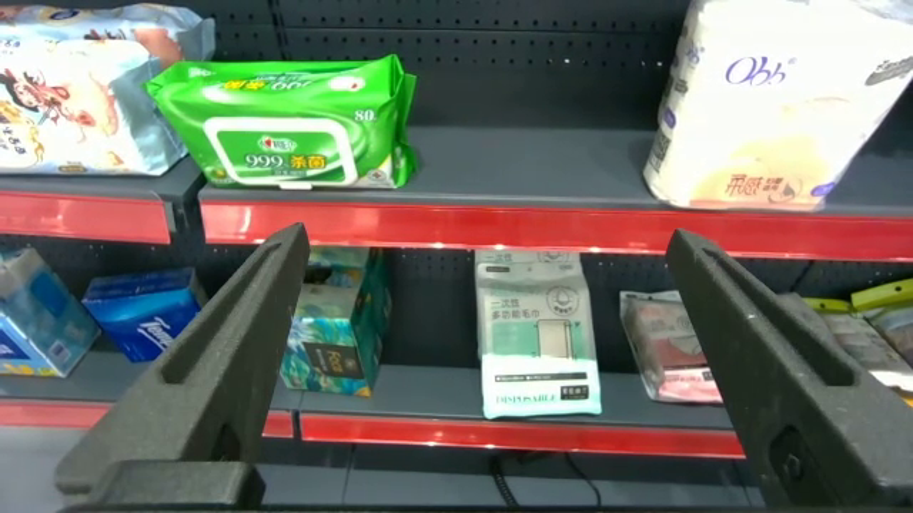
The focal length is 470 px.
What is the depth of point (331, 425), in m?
0.671
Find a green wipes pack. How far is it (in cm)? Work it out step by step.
Pixel: (293, 126)
Edges: (172, 125), (406, 121)
Size in pixels = sqrt((406 - 172)^2 + (125 - 121)^2) = 234 px
Real size: about 18.3 cm
Depth = focal length * real size / size in pixels = 470 * 18.3 / 234 = 36.8 cm
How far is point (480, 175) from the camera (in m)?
0.447
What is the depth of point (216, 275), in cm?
76.1
